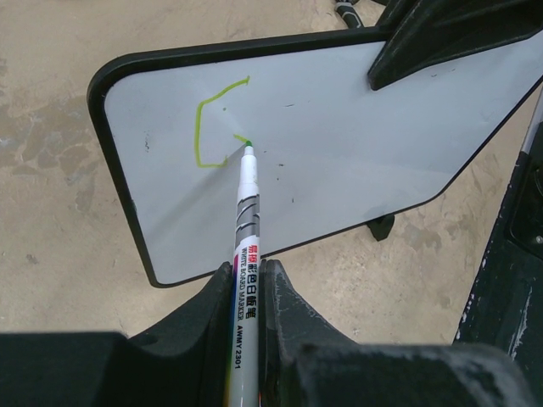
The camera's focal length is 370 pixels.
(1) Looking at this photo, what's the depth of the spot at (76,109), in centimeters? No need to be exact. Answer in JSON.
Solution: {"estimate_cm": 34}
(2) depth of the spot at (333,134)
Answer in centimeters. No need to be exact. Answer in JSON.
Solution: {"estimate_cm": 21}
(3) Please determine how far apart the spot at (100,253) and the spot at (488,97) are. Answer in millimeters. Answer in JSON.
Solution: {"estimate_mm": 319}
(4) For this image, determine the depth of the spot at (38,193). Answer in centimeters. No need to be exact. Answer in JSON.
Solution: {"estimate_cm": 31}
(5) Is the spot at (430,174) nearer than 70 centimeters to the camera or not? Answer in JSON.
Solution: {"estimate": true}
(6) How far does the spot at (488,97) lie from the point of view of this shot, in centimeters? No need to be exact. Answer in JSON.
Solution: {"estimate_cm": 24}
